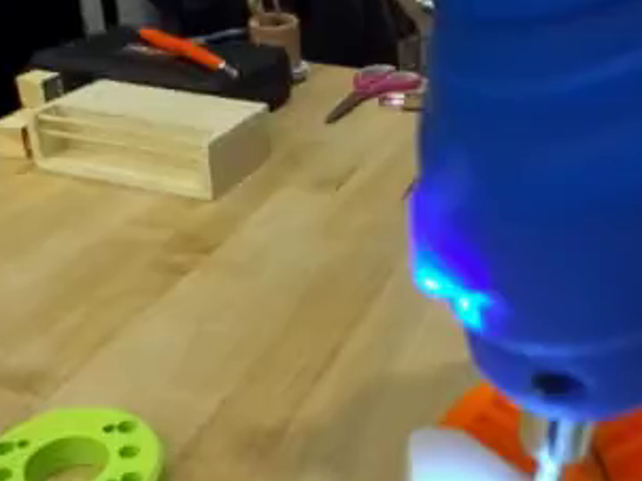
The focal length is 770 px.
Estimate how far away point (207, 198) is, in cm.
66.0
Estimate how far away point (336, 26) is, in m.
1.47
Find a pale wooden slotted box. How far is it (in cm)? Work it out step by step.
Pixel: (154, 139)
Edges: (33, 118), (266, 157)
Size in the image = sqrt((266 - 33)**2 + (157 - 118)**2) = 236 px
Real size ~ 21.0 cm
Depth = focal length * real size / size in the image = 770 * 21.0 / 236 = 68.5 cm
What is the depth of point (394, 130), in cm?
81.5
